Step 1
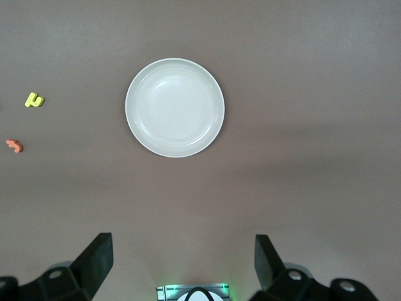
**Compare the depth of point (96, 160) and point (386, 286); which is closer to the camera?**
point (96, 160)

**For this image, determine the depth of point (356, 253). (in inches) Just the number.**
24.4

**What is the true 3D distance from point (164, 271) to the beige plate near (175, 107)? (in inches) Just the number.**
16.8

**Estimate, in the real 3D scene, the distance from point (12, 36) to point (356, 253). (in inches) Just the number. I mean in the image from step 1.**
36.0

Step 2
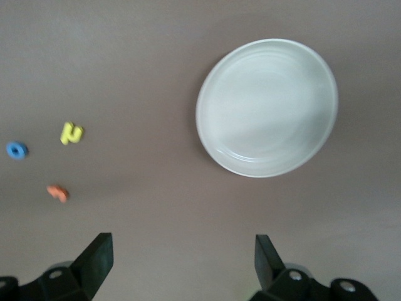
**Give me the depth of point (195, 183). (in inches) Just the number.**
16.1

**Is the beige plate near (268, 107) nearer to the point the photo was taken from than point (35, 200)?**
Yes.

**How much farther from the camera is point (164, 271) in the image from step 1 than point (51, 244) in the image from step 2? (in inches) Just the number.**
7.2

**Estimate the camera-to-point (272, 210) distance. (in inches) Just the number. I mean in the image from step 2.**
17.1

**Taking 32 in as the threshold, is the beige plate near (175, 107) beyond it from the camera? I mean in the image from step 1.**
No.

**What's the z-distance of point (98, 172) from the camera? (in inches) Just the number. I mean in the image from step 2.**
15.6

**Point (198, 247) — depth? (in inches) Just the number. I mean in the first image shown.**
24.1

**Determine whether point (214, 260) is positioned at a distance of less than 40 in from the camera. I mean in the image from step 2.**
Yes.

